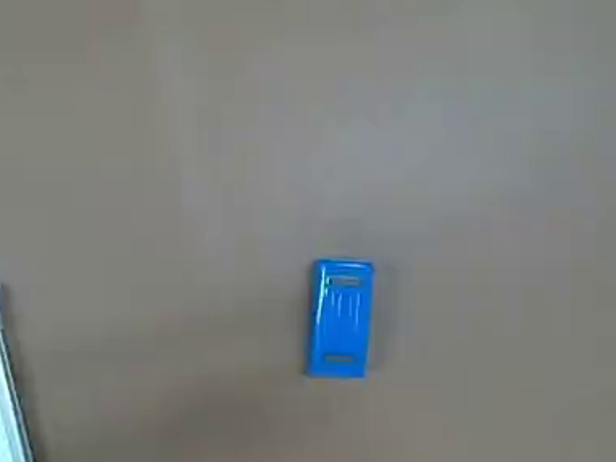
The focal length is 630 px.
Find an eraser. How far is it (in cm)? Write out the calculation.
Location: (339, 317)
Edges: (336, 376), (344, 259)
Size in the image = √((344 - 336)² + (376 - 259)²) = 117 px
Physical size ≈ 10.8 cm
Depth = focal length × physical size / size in the image = 630 × 10.8 / 117 = 58.2 cm
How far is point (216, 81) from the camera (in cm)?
58.6
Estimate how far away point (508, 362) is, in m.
0.608
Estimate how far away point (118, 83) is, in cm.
58.8
